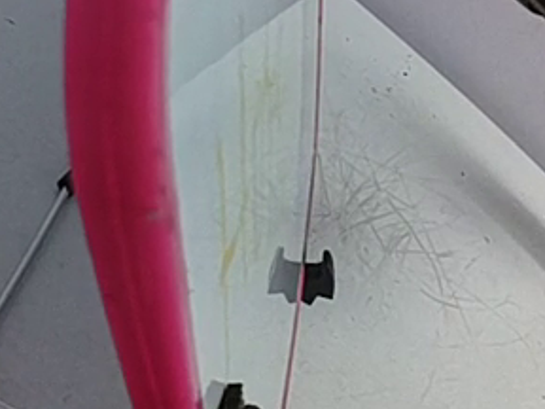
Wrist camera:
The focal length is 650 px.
In this photo, of the spot at [6, 180] and the spot at [301, 336], the more distant one is the spot at [301, 336].
The range from the camera to the spot at [341, 324] is 413 mm.
The actual distance between the spot at [301, 336] and the spot at [6, 180] is close to 195 mm.
